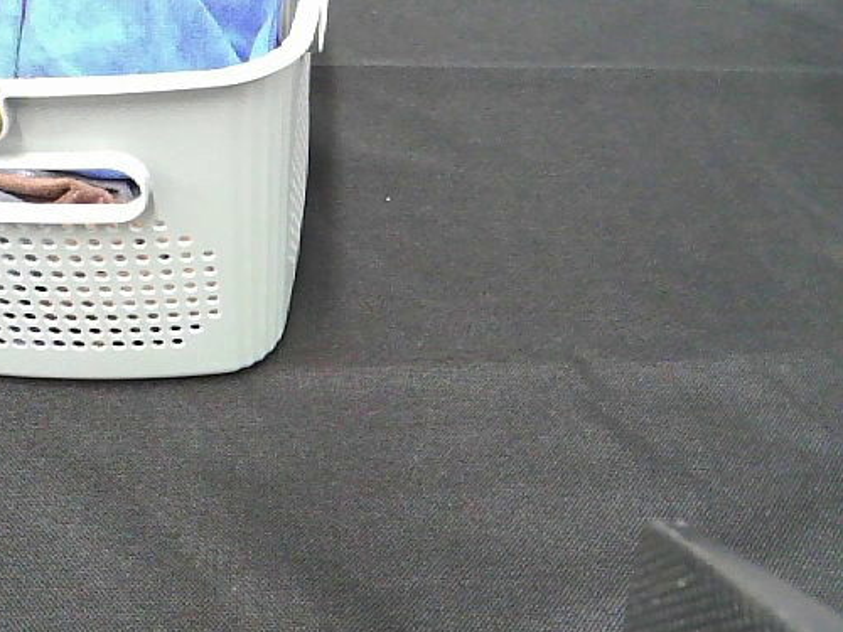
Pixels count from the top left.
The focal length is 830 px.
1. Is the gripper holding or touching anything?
Nothing that can be seen
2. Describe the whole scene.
A light grey plastic basket with a white rim and rows of small holes stands at the left, partly out of view, with blue and brownish cloth inside. The rest of the surface is covered in dark, slightly creased fabric and is mostly empty. A dark, ridged gripper finger pokes in from the bottom right corner.
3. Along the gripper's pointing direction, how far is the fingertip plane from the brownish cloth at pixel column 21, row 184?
15.4 inches
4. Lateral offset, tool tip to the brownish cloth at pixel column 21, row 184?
6.2 inches left
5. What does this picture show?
A pale grey plastic basket with cloth inside sits on a dark fabric surface, with part of a dark gripper visible at the lower right.
